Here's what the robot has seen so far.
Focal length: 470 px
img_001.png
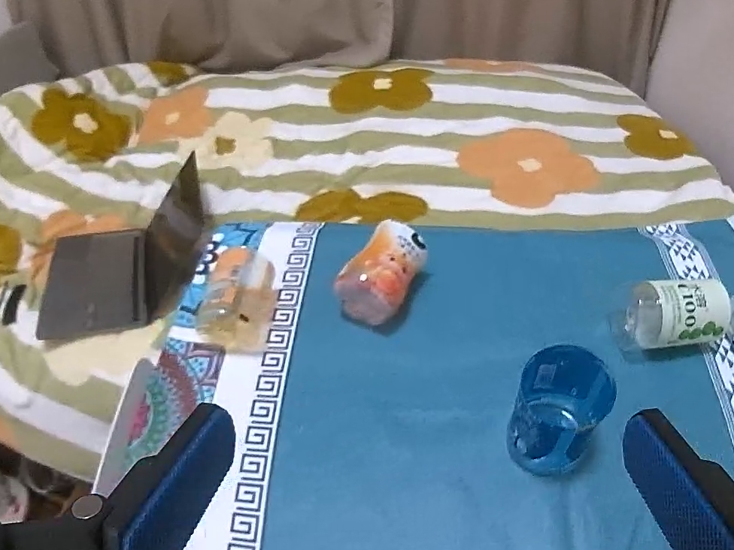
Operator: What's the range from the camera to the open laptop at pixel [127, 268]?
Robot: 28.3 inches
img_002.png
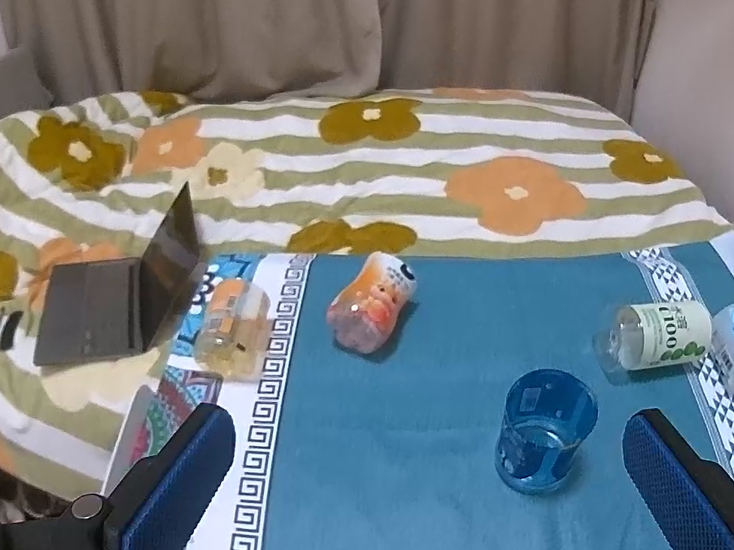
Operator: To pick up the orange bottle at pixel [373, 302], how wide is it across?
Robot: 2.2 inches
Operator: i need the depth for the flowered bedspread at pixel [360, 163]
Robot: 40.1 inches
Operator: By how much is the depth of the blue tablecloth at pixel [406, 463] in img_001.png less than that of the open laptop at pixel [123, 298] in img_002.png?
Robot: 15.6 inches
